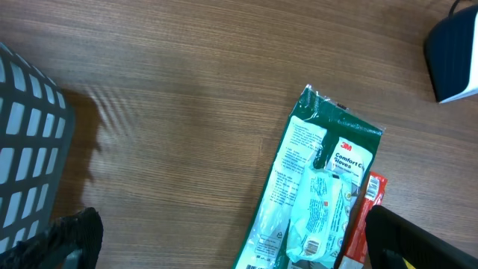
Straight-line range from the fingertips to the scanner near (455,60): 15.6 in.
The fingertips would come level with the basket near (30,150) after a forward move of 4.1 in.
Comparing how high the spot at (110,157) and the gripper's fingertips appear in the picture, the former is higher.
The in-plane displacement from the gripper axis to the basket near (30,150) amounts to 6.9 in to the left and 1.1 in down.
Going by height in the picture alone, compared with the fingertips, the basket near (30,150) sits higher.
